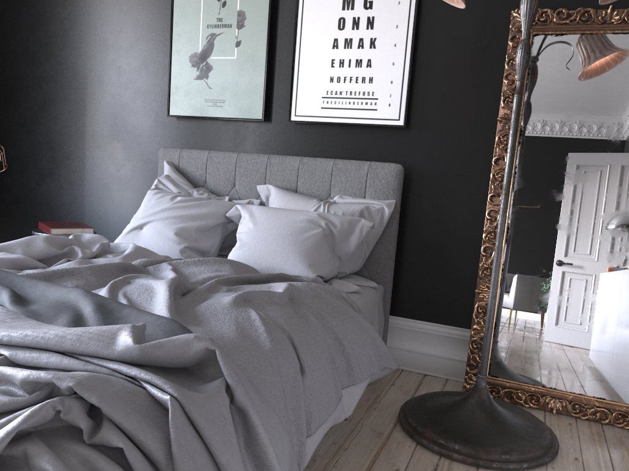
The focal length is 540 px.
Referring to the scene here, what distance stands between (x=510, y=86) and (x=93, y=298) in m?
2.46

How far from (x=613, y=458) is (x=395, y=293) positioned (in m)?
1.47

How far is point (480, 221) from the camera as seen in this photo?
325 centimetres

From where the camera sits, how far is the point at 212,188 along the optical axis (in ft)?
12.2

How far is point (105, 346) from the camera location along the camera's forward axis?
4.59 ft

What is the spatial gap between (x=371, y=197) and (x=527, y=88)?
1.06 metres

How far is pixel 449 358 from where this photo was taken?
11.1 feet

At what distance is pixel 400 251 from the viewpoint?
346 cm

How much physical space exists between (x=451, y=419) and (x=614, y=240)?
51.0 inches

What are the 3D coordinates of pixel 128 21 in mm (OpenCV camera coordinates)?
(-1390, -1682, 4060)

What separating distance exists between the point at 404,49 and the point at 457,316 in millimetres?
1656

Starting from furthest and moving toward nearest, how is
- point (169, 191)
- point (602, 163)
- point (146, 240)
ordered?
point (169, 191) → point (146, 240) → point (602, 163)

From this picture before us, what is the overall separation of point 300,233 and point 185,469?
6.06 ft

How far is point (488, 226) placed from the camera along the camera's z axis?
309 cm

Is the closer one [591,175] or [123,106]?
[591,175]

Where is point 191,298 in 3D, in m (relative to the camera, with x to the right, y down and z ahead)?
(-0.50, 0.22, 2.23)

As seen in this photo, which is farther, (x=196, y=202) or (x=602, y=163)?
(x=196, y=202)

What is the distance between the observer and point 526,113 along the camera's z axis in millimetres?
3031

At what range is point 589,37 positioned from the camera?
115 inches

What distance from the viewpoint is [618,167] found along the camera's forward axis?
113 inches

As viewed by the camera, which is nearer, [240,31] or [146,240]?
[146,240]

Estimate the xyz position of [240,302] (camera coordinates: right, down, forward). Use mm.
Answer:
(-289, 218, 2129)

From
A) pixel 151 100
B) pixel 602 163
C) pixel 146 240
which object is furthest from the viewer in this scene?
pixel 151 100
